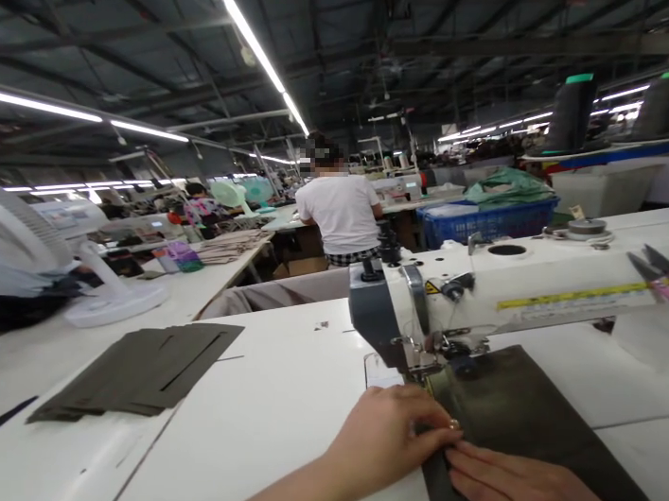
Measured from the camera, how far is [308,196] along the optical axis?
157.3 centimetres

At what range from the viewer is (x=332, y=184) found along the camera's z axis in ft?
4.769

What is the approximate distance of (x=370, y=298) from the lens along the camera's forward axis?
22.5cm

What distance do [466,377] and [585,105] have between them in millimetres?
519

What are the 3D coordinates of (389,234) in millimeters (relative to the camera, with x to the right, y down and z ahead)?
(47, -18, 247)

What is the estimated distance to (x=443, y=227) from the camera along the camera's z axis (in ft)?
4.715

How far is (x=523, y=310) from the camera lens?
0.212 metres

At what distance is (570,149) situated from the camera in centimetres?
44.0

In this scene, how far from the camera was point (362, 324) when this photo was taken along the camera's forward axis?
0.230m

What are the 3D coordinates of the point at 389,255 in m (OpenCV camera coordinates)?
(0.047, 0.005, 0.250)

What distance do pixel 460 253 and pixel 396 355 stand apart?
13.5 centimetres

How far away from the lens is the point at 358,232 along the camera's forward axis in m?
1.497

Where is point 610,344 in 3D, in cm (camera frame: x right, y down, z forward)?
(36.1, 16.2, 32.0)

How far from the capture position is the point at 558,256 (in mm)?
205

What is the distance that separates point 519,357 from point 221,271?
1165 millimetres

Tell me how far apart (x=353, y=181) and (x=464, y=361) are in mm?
1352

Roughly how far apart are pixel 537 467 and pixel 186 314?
88.6 centimetres
